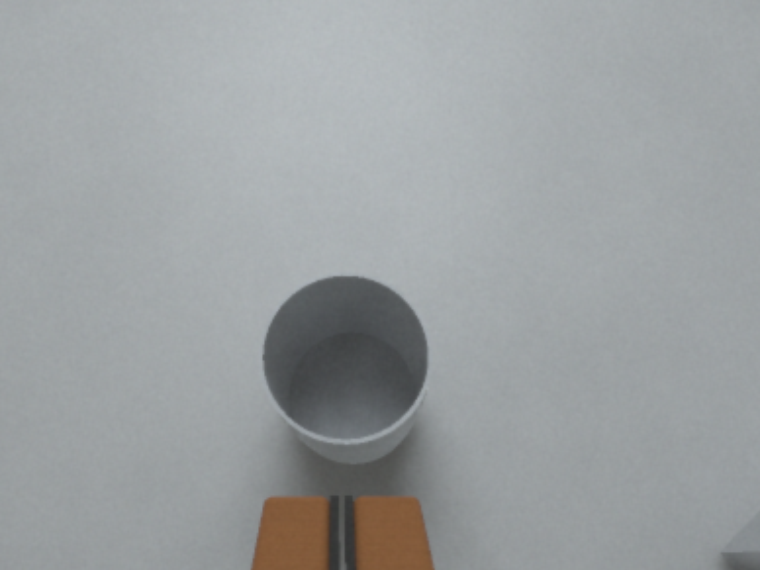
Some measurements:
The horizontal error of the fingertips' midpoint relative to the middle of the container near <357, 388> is 4 cm.
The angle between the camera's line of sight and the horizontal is 73 deg.
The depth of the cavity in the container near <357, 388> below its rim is 5 cm.
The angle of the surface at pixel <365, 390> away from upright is 90 deg.
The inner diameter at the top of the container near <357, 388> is 4 cm.
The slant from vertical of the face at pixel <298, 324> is 1 deg.
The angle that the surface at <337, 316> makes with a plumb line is 2 deg.
